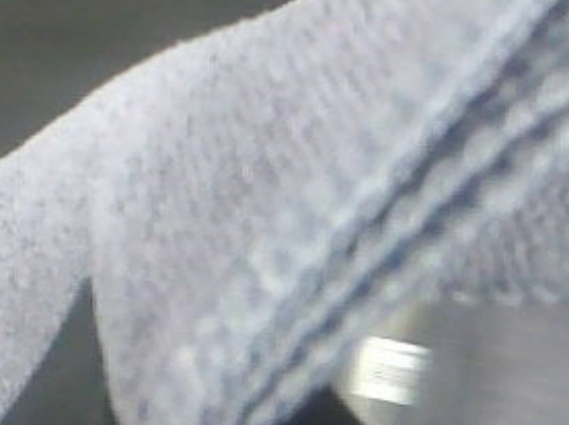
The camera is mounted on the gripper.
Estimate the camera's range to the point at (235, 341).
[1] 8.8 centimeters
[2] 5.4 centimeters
1
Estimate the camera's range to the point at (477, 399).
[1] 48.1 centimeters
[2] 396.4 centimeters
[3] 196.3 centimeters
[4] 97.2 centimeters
1
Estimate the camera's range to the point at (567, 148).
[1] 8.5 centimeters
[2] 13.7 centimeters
1
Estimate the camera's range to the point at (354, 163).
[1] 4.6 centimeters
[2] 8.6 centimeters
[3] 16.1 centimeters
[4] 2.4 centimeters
2
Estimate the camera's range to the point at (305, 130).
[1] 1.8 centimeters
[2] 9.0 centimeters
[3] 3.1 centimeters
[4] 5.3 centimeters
2
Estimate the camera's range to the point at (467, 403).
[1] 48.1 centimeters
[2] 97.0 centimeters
1
